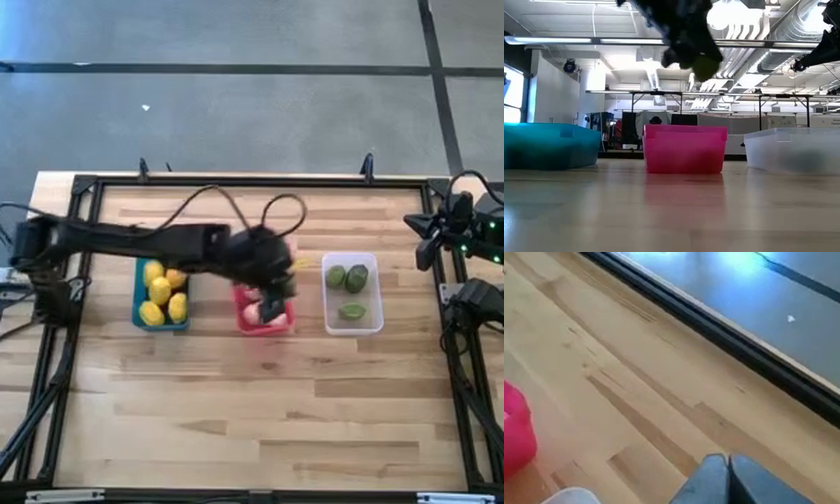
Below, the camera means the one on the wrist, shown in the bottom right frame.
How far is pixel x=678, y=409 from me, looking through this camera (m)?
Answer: around 0.436 m
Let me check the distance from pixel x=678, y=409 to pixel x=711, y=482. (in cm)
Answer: around 35.1 cm
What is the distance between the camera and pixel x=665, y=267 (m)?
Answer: around 2.336 m
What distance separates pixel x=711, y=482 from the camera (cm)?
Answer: around 8.5 cm
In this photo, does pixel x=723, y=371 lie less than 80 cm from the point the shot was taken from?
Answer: yep
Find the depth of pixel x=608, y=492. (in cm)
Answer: around 37.3 cm
